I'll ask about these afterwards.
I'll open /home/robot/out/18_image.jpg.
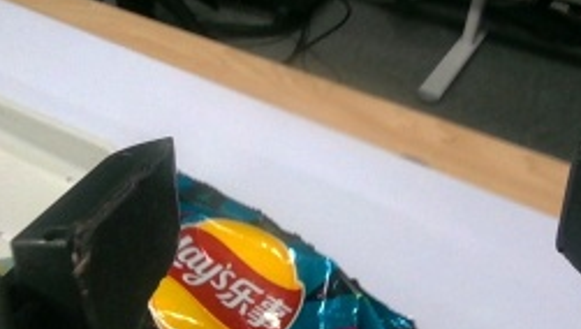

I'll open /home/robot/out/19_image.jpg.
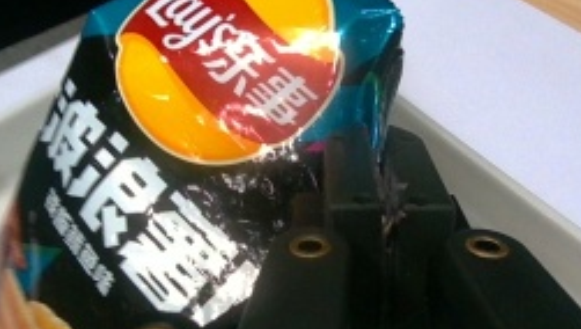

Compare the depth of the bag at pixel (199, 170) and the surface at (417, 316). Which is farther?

The bag at pixel (199, 170)

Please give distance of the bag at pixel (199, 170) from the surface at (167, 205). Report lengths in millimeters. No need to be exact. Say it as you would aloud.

Eleven millimetres

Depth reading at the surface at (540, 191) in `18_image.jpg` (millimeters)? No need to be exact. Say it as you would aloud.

Three hundred eighty-nine millimetres

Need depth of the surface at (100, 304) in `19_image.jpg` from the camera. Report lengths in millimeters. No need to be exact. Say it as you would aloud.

One hundred fifteen millimetres

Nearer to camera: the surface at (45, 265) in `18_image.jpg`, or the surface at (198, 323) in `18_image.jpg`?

The surface at (45, 265) in `18_image.jpg`

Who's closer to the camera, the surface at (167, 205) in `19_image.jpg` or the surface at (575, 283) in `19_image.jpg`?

The surface at (167, 205) in `19_image.jpg`

